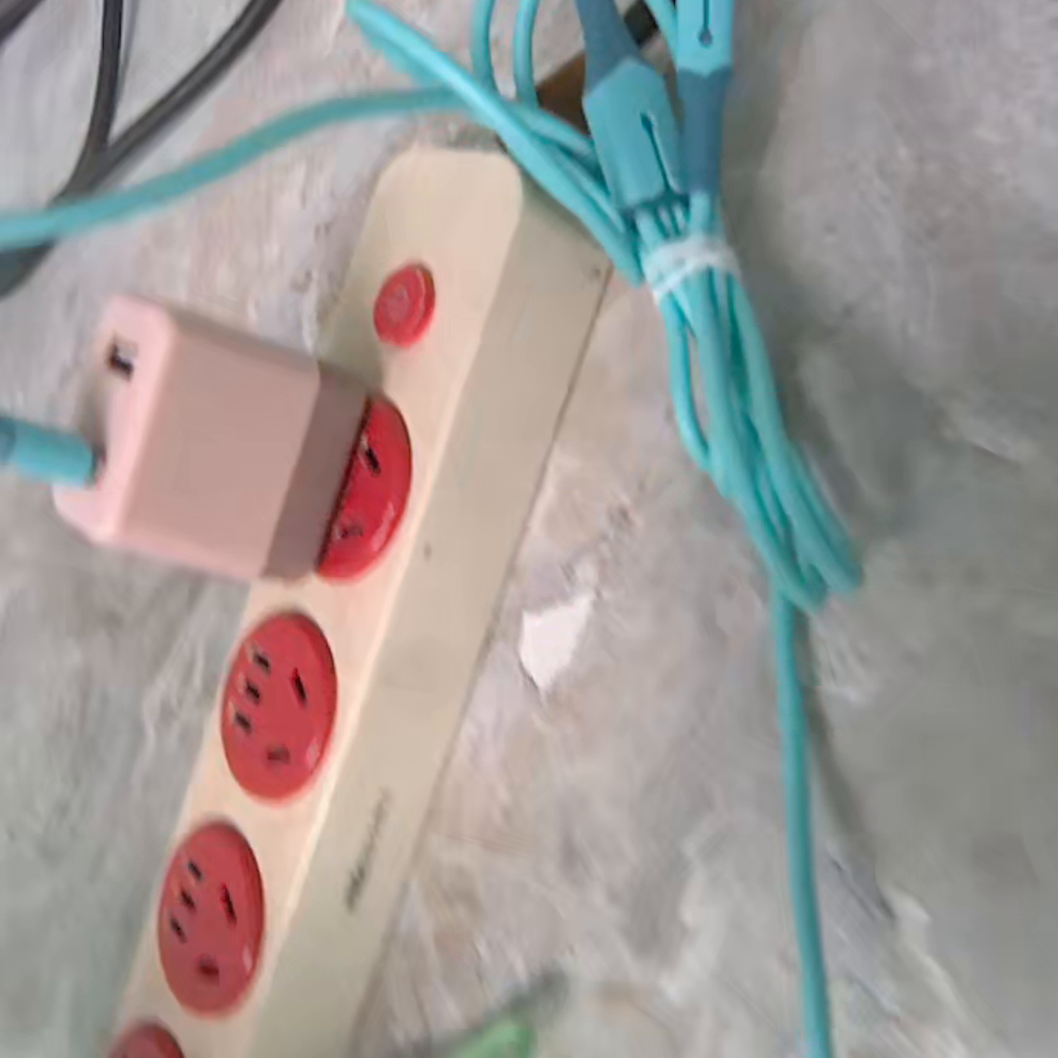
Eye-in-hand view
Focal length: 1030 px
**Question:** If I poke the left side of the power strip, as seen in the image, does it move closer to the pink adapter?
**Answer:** no

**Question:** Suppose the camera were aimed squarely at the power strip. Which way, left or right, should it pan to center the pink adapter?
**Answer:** left

